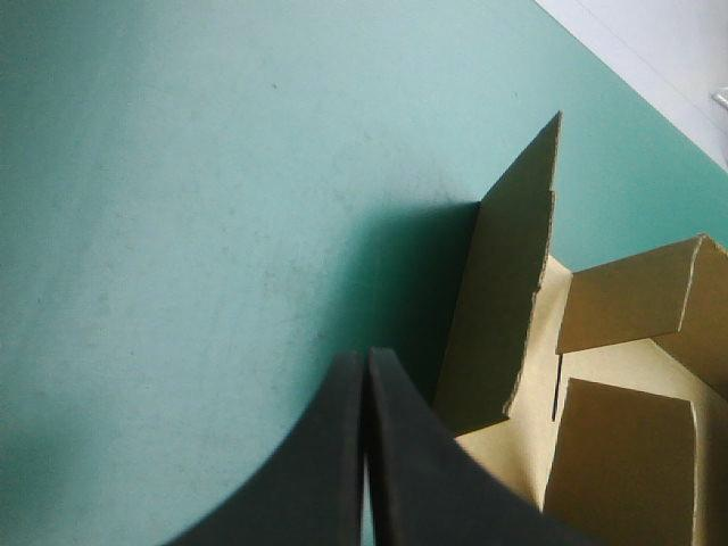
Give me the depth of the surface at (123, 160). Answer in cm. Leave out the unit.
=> 25.8
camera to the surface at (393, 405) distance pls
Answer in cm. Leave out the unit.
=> 9.2
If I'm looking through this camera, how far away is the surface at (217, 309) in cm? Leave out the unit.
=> 26.1
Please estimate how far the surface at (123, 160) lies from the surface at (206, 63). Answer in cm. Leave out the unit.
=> 7.0
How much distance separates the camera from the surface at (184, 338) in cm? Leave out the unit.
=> 24.9
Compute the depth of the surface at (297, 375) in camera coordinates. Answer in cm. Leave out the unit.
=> 27.3
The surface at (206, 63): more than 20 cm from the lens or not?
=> Yes
